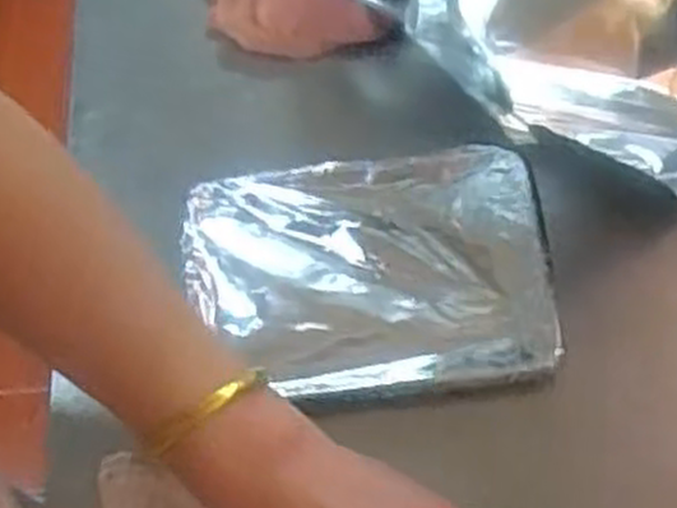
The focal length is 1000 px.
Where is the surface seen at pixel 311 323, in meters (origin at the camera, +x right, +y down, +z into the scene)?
(-0.018, 0.046, 0.668)

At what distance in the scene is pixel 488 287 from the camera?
66.2 centimetres

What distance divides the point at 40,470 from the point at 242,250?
350 millimetres

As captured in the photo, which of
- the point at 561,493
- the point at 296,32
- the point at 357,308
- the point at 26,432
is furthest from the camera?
the point at 26,432

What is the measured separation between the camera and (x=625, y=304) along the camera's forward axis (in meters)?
0.634

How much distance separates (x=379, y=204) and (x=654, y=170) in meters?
0.196

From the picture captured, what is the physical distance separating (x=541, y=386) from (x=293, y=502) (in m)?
0.243

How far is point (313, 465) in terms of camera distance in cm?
44.4

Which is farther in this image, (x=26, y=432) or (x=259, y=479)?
(x=26, y=432)

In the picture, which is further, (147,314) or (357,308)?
(357,308)

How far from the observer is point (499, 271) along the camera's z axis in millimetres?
664

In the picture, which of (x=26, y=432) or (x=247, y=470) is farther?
(x=26, y=432)

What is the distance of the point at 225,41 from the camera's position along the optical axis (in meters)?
0.772

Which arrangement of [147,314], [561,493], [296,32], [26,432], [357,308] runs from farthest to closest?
1. [26,432]
2. [296,32]
3. [357,308]
4. [561,493]
5. [147,314]

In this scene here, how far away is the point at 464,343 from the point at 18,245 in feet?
1.066

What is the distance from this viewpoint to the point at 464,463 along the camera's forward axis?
62.3 centimetres

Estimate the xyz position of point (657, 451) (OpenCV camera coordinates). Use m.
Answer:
(0.194, 0.120, 0.602)

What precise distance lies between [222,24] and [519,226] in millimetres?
274

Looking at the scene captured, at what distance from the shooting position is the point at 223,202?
699mm

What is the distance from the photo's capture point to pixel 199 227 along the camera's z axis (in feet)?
2.276

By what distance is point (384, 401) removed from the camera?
2.115 feet

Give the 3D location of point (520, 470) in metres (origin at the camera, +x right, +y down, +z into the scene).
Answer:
(0.113, 0.134, 0.614)

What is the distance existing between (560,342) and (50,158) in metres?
0.353
